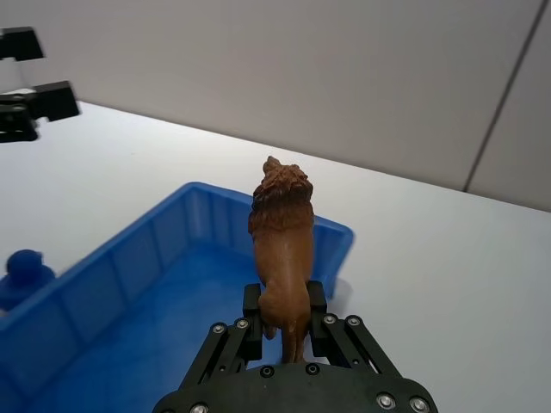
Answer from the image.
the brown doll actual length = 7.9 cm
the brown doll width across = 2.8 cm
